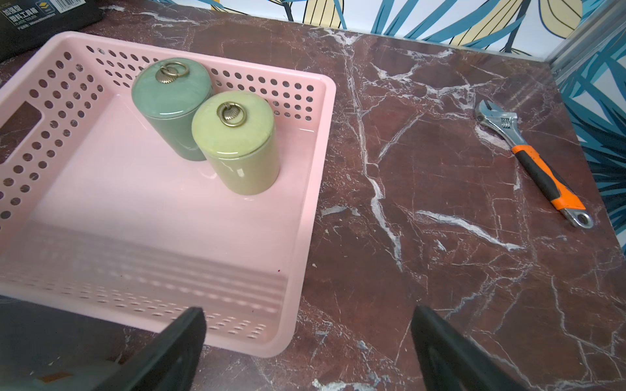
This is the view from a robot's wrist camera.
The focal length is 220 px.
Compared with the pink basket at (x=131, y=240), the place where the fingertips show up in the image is lower.
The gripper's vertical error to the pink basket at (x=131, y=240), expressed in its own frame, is 0.071 metres down.
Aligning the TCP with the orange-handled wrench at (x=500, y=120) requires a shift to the right.
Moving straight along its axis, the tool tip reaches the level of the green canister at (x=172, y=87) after 0.179 metres.
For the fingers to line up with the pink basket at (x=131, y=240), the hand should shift 0.203 metres left.
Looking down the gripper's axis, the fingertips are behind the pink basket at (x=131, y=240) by 0.138 metres.
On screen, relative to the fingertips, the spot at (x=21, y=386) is lower.
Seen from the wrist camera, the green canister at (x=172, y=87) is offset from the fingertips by 0.138 metres left.
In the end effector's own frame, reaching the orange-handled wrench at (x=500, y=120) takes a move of 0.288 metres right, 0.032 metres up and 0.281 metres forward.
